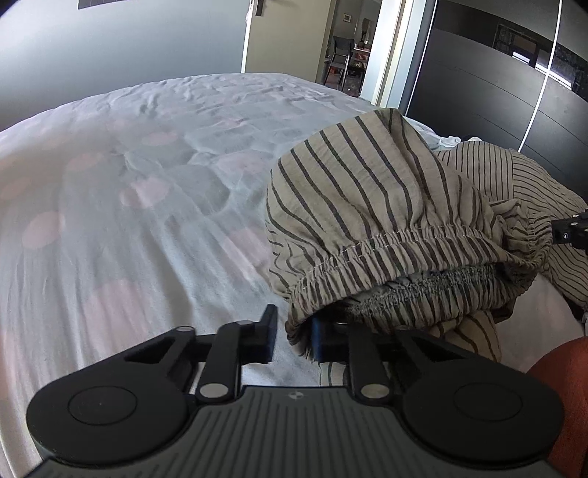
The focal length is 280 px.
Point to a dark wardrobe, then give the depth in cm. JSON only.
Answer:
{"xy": [495, 91], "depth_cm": 110.2}

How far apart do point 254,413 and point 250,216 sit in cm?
26.3

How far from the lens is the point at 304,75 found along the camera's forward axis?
1971 mm

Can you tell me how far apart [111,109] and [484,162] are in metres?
0.874

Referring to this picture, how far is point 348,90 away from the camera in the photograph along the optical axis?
3594mm

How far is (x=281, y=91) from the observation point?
2.696 feet

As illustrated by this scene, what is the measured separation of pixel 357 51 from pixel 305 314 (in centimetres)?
442.9

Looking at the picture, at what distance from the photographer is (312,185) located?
0.133 metres

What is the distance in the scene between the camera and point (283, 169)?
0.468ft

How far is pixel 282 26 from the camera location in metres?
1.527

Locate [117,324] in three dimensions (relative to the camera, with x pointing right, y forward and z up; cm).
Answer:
(-14.3, 17.9, -6.3)

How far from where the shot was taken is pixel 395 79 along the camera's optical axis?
1.559 meters

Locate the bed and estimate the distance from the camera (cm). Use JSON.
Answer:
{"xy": [147, 191], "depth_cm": 30.9}

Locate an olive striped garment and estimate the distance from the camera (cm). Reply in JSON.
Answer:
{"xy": [367, 206], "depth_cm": 12.2}

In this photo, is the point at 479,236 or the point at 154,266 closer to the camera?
the point at 479,236

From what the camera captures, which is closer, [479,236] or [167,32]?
[479,236]

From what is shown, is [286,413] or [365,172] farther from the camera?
[365,172]

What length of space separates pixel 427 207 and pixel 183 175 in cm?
32.5

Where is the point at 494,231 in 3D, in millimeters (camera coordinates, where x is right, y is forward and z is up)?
(109, 122, 8)

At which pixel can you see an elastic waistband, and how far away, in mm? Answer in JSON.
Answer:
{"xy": [397, 238], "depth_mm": 113}

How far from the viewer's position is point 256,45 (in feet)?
5.034
